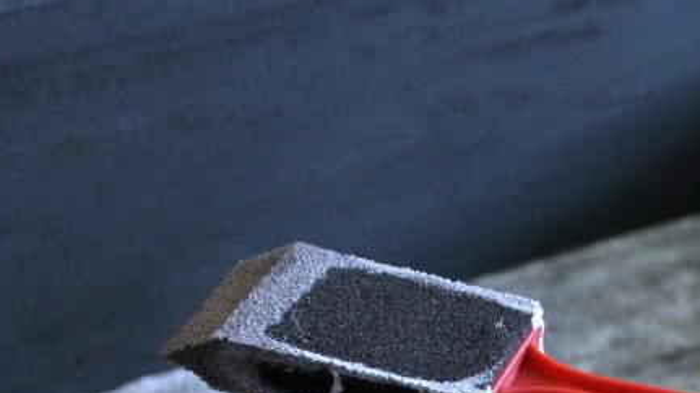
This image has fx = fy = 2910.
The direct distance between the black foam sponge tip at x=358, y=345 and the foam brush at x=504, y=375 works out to 1.2 inches.
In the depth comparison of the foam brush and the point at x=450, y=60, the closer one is the foam brush.
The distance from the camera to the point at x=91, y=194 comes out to 30.5 inches.
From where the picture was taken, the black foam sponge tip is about 23.2 inches away.
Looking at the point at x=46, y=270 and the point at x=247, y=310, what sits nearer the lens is the point at x=247, y=310.
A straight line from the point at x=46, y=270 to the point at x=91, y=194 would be 1.0 inches long.
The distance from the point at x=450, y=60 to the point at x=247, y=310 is 9.8 inches.
